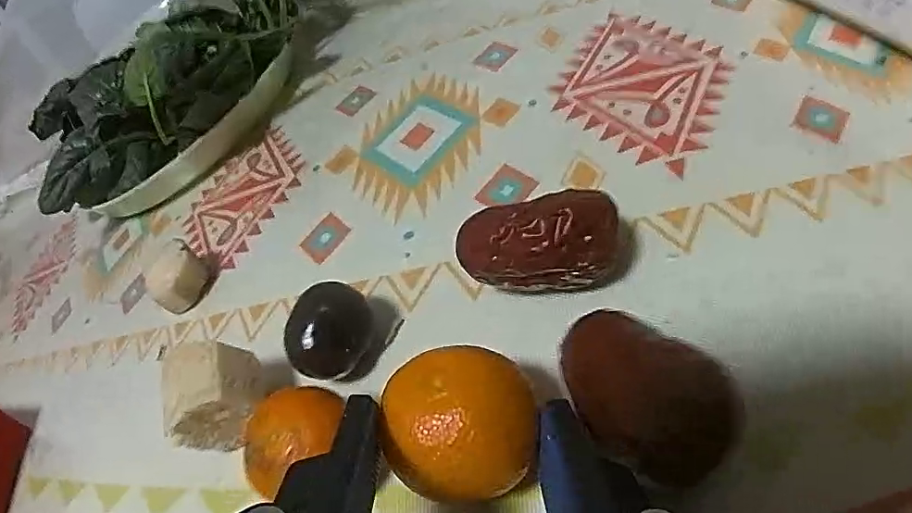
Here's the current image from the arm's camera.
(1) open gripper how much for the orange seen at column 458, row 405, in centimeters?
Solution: About 3.0 centimeters.
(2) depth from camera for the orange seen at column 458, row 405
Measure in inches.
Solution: About 4.2 inches.
